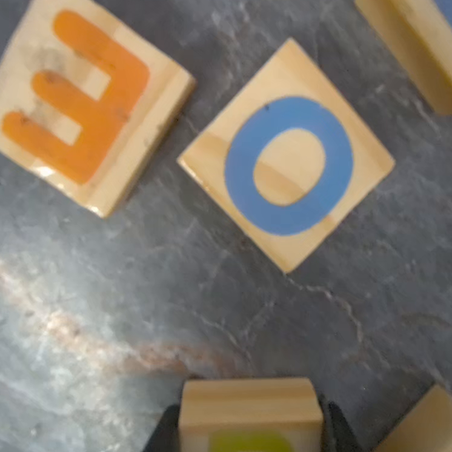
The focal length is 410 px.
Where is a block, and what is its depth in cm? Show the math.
Pixel: (82, 99)
Edge pixels: (6, 48), (155, 146)
Apparent size = sqrt((155 - 6)^2 + (146 - 48)^2) = 178 px
Actual size: about 2.9 cm
Distance from the camera = focal length * actual size / apparent size = 410 * 2.9 / 178 = 6.7 cm
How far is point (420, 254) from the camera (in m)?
0.092
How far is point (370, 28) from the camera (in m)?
0.084
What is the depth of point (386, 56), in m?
0.085
